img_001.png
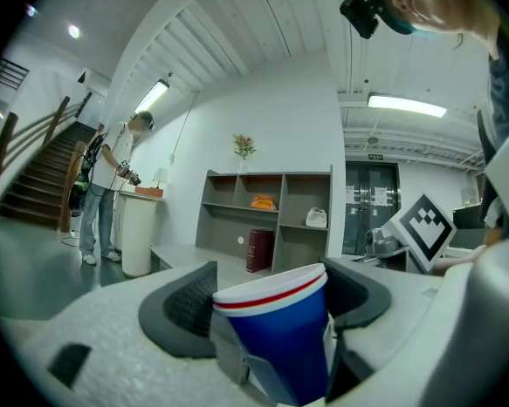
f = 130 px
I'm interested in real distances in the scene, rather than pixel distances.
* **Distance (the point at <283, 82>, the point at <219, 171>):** 107.0 cm
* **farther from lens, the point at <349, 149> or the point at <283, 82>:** The point at <349, 149>
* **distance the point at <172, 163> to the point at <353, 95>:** 274.2 cm
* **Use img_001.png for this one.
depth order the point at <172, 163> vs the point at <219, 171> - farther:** The point at <172, 163>
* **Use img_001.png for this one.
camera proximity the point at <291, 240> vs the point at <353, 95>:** The point at <291, 240>
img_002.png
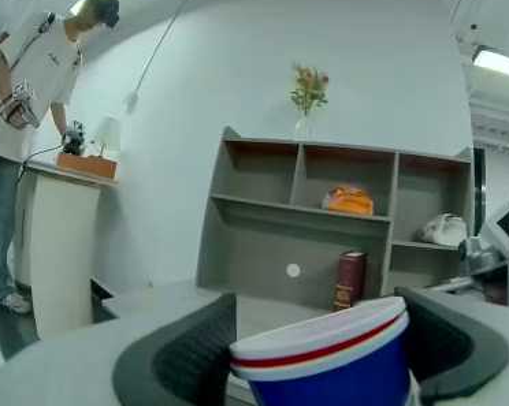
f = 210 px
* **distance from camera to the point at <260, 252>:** 79.4 cm
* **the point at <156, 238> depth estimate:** 106.6 cm
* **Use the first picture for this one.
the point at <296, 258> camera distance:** 71.6 cm
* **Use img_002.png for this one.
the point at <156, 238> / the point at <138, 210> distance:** 21.9 cm
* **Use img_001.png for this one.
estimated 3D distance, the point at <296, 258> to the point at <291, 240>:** 11.3 cm
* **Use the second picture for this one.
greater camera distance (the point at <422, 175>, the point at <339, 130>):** The point at <339, 130>
